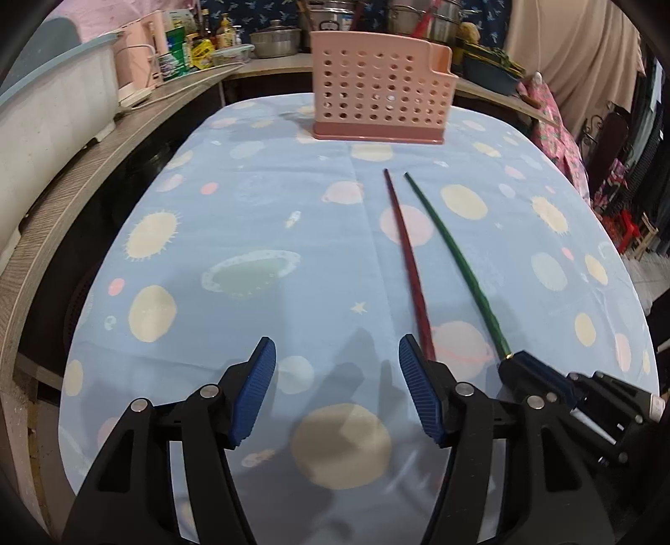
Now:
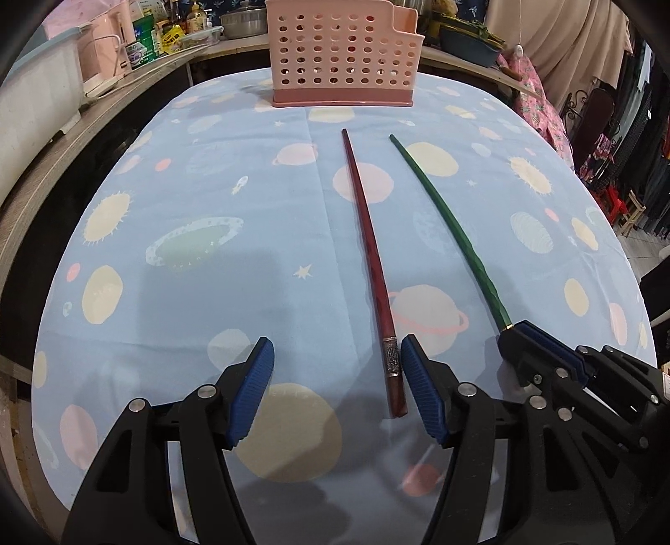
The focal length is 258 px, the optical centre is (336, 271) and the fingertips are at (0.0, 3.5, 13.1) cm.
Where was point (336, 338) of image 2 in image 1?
[387, 366]
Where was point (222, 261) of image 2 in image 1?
[279, 293]
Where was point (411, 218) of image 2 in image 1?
[448, 260]
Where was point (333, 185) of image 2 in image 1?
[380, 226]
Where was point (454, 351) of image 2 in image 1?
[480, 377]
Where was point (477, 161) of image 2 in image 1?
[503, 202]
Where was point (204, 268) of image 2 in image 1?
[263, 299]
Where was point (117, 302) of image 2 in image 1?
[170, 323]
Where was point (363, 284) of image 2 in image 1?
[410, 319]
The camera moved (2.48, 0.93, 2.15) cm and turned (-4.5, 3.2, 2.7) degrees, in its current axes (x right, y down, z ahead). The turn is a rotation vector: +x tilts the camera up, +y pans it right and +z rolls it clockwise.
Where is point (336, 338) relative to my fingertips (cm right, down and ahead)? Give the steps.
Match in image 1: (387, 366)
Lens distortion: too large to triangulate
Estimated depth ≈ 12.9 cm
Right of the camera = (x - centre x) * depth / focal length = (336 - 336) * 12.9 / 258 = 0.0 cm
Down from the camera = (y - centre y) * depth / focal length = (338 - 271) * 12.9 / 258 = 3.4 cm
Offset = (right, down, depth) - fingertips = (0.0, 3.4, 12.9) - (0.0, 3.5, 13.1) = (0.0, -0.1, -0.2) cm
Is that point where the fingertips would close? yes
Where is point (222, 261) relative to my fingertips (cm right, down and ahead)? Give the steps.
Match in image 1: (279, 293)
Lens distortion: too large to triangulate
Estimated depth ≈ 14.9 cm
Right of the camera ≈ -7.1 cm
Down from the camera ≈ -0.6 cm
Offset = (right, down, depth) - fingertips = (-7.1, -0.6, 14.9) - (0.0, 3.5, 13.1) = (-7.1, -4.1, 1.8) cm
Is that point where the fingertips would close? no
